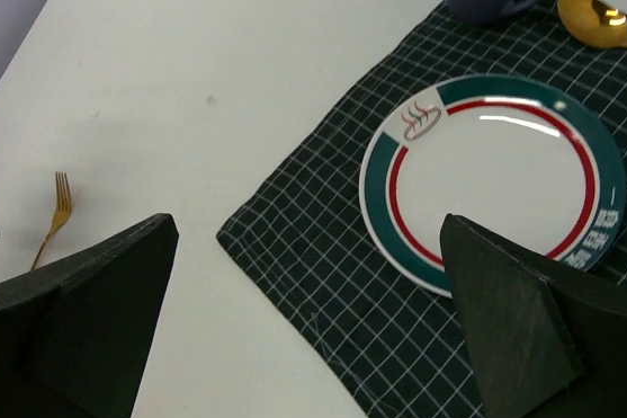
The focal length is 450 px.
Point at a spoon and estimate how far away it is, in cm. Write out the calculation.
Position in the image: (597, 18)
Edge pixels: (604, 48), (622, 13)
Size in pixels = √((622 − 604)² + (48 − 13)²) = 39 px
Physical size ≈ 3.4 cm
Depth = focal length × physical size / size in pixels = 450 × 3.4 / 39 = 39.2 cm
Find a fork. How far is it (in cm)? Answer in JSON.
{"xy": [53, 224], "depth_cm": 54.5}
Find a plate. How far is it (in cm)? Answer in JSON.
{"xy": [490, 174], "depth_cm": 36.7}
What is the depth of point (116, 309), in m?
0.105
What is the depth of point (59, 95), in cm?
67.7
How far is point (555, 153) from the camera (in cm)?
35.3
